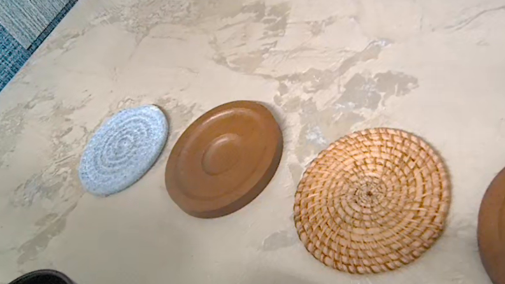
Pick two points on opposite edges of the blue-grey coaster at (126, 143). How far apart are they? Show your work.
True size ≈ 10.4 cm
Edges: (85, 187), (161, 111)
Size in pixels = √((161 − 85)² + (187 − 111)²) = 107 px
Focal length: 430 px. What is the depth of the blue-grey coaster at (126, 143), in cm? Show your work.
Depth = focal length × true size / size in pixels = 430 × 10.4 / 107 = 41.8 cm
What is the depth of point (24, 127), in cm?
56.7
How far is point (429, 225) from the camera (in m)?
0.265
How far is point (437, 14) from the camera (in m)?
0.372
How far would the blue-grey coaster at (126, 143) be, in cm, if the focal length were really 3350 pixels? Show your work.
Depth = focal length × true size / size in pixels = 3350 × 10.4 / 107 = 325.6 cm
